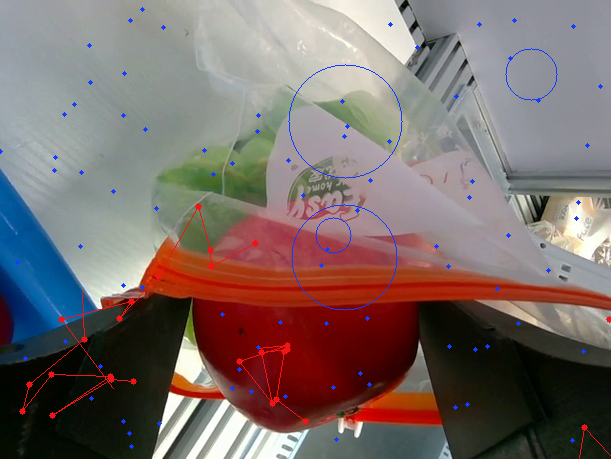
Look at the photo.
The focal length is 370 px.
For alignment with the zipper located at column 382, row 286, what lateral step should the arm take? Right by 2 cm
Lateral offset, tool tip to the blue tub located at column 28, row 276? Left by 11 cm
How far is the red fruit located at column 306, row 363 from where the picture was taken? 10 cm
